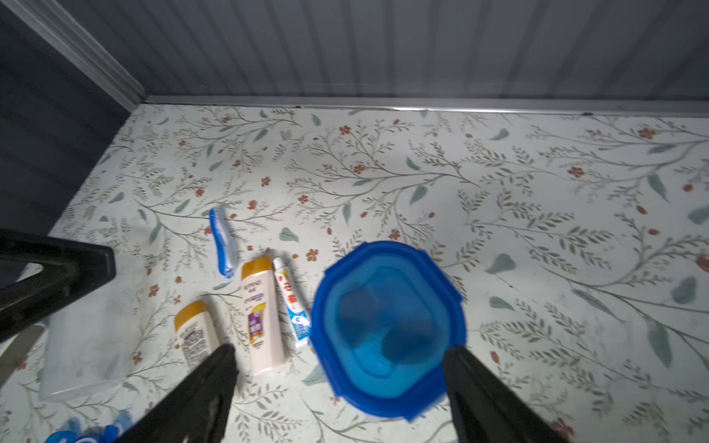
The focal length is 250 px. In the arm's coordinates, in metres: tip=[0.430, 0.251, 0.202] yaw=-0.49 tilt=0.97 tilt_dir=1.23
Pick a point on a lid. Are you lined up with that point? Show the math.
Lid: pixel (387, 312)
Spot straight below the gripper: (363, 359)
Error right in the image ≈ 0.016 m
Error up in the image ≈ 0.022 m
Image right, in the arm's axes = (cos(yaw), sin(yaw)) = (cos(-0.49), sin(-0.49)) = (0.882, -0.471)
Image up, in the arm's axes = (-sin(yaw), cos(yaw)) = (0.471, 0.882)
Move = error right · image right + error up · image up = 0.016 · (0.882, -0.471) + 0.022 · (0.471, 0.882) = (0.024, 0.012) m
Goal = tip + move = (0.430, 0.251) + (0.024, 0.012) = (0.454, 0.263) m
Distance to move = √(0.024² + 0.012²) = 0.027 m
Lined up (within 0.02 m)? 0.027 ≥ 0.02, so no
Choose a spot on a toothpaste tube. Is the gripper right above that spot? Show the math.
Toothpaste tube: pixel (299, 322)
Spot straight below the gripper: (363, 359)
Error right in the image ≈ -0.093 m
Error up in the image ≈ 0.036 m
Image right, in the arm's axes = (cos(yaw), sin(yaw)) = (cos(-0.49), sin(-0.49)) = (0.882, -0.471)
Image up, in the arm's axes = (-sin(yaw), cos(yaw)) = (0.471, 0.882)
Move = error right · image right + error up · image up = -0.093 · (0.882, -0.471) + 0.036 · (0.471, 0.882) = (-0.065, 0.076) m
Goal = tip + move = (0.430, 0.251) + (-0.065, 0.076) = (0.365, 0.327) m
Distance to move = √((-0.065)² + 0.076²) = 0.100 m
Lined up (within 0.02 m)? 0.100 ≥ 0.02, so no
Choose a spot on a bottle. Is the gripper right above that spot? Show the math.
Bottle: pixel (257, 271)
Spot straight below the gripper: (363, 359)
Error right in the image ≈ -0.146 m
Error up in the image ≈ 0.089 m
Image right, in the arm's axes = (cos(yaw), sin(yaw)) = (cos(-0.49), sin(-0.49)) = (0.882, -0.471)
Image up, in the arm's axes = (-sin(yaw), cos(yaw)) = (0.471, 0.882)
Move = error right · image right + error up · image up = -0.146 · (0.882, -0.471) + 0.089 · (0.471, 0.882) = (-0.087, 0.147) m
Goal = tip + move = (0.430, 0.251) + (-0.087, 0.147) = (0.343, 0.398) m
Distance to move = √((-0.087)² + 0.147²) = 0.171 m
Lined up (within 0.02 m)? 0.171 ≥ 0.02, so no
